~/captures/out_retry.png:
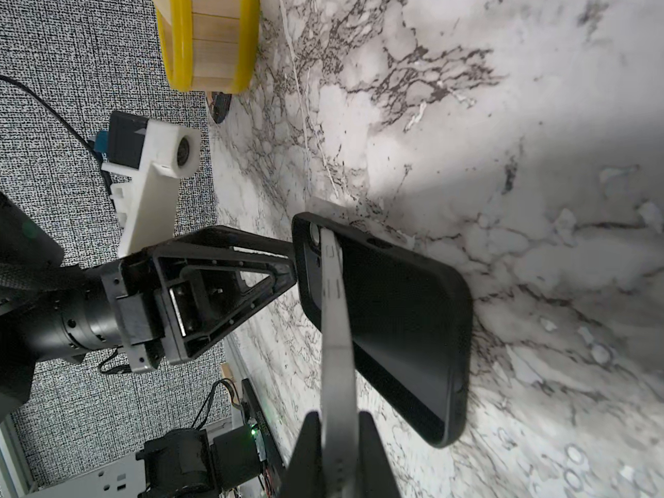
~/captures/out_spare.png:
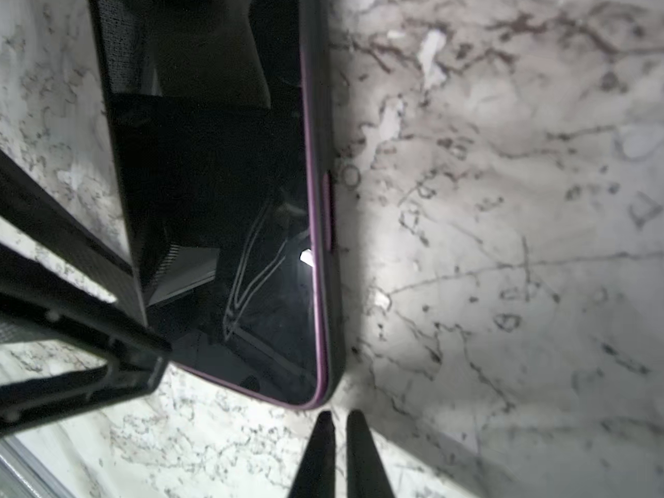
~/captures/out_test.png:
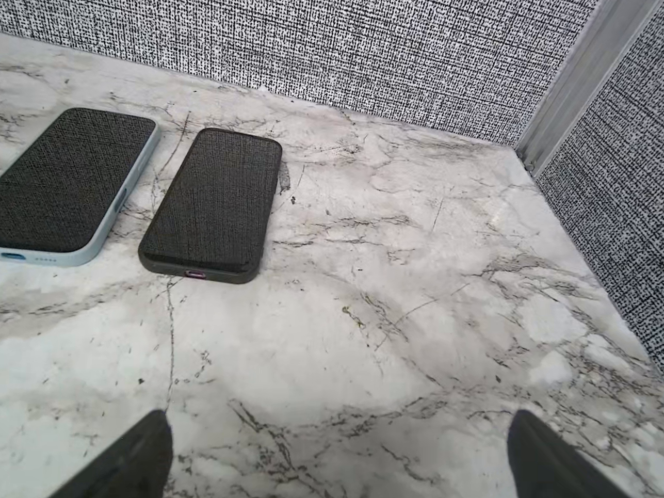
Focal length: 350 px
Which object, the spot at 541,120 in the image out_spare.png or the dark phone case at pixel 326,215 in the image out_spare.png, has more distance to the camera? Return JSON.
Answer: {"estimate": "dark phone case at pixel 326,215 in the image out_spare.png"}
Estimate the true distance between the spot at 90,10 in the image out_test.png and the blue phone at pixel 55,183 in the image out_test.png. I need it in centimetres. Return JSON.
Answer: {"estimate_cm": 25.7}
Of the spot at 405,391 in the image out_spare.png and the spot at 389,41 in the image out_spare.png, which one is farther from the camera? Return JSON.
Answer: {"estimate": "spot at 405,391 in the image out_spare.png"}
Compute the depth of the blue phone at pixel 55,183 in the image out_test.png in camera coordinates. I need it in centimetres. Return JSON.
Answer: {"estimate_cm": 23.8}
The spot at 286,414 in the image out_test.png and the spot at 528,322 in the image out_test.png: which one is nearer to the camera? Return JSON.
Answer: {"estimate": "spot at 286,414 in the image out_test.png"}
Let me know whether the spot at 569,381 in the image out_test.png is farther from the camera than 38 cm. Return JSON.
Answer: {"estimate": false}
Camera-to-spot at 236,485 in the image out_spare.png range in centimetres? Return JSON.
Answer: {"estimate_cm": 14.1}
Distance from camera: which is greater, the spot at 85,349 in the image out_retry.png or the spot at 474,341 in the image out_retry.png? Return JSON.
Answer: {"estimate": "spot at 85,349 in the image out_retry.png"}
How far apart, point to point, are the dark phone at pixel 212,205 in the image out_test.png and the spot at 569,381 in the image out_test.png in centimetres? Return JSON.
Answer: {"estimate_cm": 27.1}
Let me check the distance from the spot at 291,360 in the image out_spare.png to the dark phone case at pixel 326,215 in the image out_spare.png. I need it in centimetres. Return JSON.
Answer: {"estimate_cm": 4.0}
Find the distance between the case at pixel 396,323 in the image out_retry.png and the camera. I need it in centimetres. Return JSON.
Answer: {"estimate_cm": 15.4}
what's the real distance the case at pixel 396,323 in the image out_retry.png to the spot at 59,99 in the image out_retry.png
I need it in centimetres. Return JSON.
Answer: {"estimate_cm": 63.4}
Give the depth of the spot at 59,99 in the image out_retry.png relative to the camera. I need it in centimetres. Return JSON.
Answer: {"estimate_cm": 53.2}
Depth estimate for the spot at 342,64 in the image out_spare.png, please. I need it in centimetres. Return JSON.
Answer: {"estimate_cm": 8.0}
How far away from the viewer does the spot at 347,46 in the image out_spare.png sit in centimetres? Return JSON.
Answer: {"estimate_cm": 7.8}
